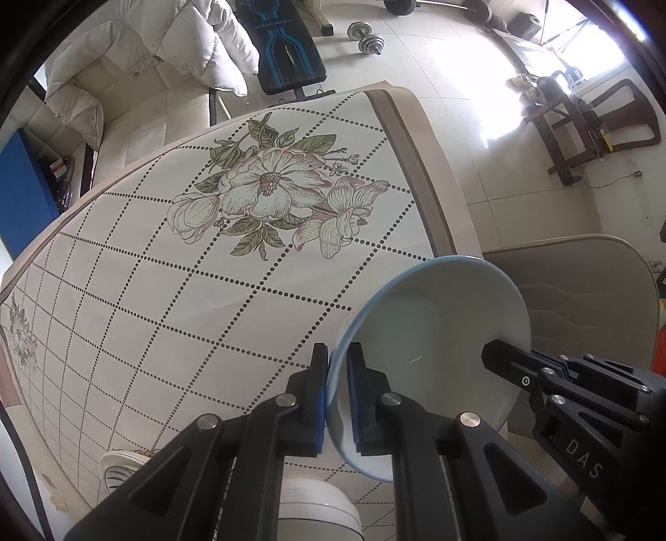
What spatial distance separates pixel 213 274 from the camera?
0.200m

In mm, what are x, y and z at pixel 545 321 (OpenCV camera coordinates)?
(358, 65, 322)

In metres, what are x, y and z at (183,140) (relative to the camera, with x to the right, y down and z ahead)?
(-0.165, -0.156, 0.212)

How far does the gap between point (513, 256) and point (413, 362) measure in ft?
1.097

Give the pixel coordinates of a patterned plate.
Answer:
[121,465]

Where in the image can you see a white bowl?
[320, 507]

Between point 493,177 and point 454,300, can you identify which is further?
point 493,177

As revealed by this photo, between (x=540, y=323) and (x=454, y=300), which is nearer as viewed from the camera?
(x=454, y=300)

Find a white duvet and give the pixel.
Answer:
(145,62)

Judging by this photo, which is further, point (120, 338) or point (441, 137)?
point (441, 137)

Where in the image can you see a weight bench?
[287,45]

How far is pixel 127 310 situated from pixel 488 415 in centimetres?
31.1

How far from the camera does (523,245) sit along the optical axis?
0.328 m

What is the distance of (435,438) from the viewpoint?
0.208 feet

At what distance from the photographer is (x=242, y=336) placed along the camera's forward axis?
20.3 centimetres

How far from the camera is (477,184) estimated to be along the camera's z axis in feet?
3.218

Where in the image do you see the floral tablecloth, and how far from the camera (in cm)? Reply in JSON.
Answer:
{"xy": [166, 291], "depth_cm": 19.6}

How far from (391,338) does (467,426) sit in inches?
3.38

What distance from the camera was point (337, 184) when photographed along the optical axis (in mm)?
208

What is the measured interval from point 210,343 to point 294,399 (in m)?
0.156

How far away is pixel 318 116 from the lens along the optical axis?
203 mm

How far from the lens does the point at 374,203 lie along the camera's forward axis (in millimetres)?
211

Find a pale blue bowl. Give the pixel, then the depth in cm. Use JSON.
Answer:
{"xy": [437, 333], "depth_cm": 14.6}
